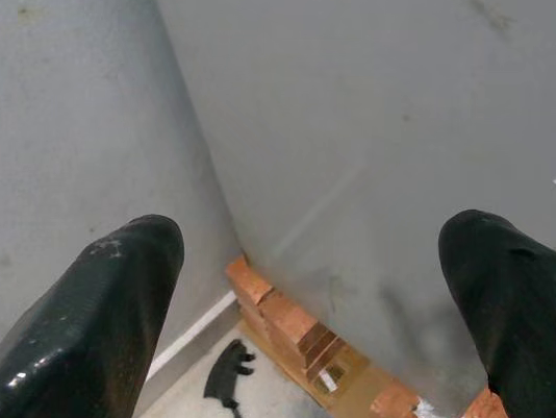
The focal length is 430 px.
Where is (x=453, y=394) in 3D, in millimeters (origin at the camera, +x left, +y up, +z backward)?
(-197, -208, -460)

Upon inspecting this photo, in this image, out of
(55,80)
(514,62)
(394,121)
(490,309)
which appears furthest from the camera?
(55,80)

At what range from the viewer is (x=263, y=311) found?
0.69 metres

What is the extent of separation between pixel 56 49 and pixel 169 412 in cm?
64.8

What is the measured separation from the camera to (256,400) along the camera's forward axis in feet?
2.55

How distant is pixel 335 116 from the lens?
31.5 cm

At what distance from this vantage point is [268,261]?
0.63m

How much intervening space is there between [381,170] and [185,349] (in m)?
0.62

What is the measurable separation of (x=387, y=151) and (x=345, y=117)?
41 mm

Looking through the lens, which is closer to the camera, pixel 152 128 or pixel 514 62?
pixel 514 62

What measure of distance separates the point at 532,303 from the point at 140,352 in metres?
0.07

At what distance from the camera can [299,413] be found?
75.3 centimetres

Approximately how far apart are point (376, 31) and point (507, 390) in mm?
217

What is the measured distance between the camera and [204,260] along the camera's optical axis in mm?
738

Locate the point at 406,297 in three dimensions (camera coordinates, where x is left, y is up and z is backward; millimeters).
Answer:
(-124, -86, -400)

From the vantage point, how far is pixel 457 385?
43.9cm

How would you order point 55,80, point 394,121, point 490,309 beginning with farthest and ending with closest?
point 55,80 > point 394,121 > point 490,309

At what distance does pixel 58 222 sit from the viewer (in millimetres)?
516

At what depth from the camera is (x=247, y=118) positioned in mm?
413

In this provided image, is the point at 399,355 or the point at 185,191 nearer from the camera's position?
the point at 399,355

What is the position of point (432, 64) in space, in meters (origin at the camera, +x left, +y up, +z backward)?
(-0.085, 0.080, -0.229)

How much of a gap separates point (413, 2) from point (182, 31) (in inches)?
9.94

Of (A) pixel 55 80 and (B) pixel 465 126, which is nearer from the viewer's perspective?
(B) pixel 465 126
